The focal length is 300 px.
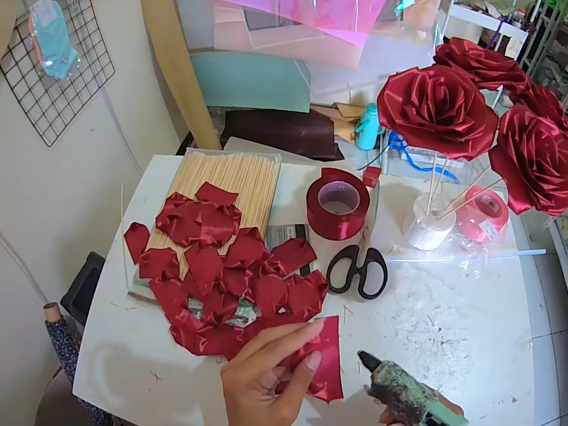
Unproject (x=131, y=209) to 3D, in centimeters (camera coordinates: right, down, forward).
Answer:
(-23.6, -0.6, 42.4)

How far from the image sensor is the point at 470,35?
93.3 cm

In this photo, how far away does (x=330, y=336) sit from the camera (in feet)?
0.70

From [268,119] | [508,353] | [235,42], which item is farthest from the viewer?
[268,119]

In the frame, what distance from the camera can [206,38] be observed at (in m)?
1.00

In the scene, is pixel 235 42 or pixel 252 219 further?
pixel 235 42

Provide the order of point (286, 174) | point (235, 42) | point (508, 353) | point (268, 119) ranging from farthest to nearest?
point (268, 119) > point (235, 42) > point (286, 174) > point (508, 353)

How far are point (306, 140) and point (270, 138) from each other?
16.9cm

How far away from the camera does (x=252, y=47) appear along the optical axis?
999mm

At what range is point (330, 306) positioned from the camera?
0.33 metres

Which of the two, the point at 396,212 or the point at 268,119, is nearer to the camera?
the point at 396,212

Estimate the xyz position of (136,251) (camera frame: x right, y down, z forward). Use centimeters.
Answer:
(-19.9, 5.1, 37.0)

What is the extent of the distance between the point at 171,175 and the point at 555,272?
1429 millimetres

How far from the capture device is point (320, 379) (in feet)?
0.70

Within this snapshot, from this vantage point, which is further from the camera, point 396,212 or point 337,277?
point 396,212

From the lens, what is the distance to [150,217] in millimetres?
409

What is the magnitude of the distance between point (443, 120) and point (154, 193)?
1.313 ft

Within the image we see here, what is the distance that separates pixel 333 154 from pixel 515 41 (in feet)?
3.10

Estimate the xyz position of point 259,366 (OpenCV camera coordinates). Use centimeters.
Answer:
(-1.9, 10.4, 18.7)

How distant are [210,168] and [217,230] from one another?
108 mm

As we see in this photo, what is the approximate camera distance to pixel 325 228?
0.37 m

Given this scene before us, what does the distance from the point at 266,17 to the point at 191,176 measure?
76.9 centimetres

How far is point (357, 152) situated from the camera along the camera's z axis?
1390 mm
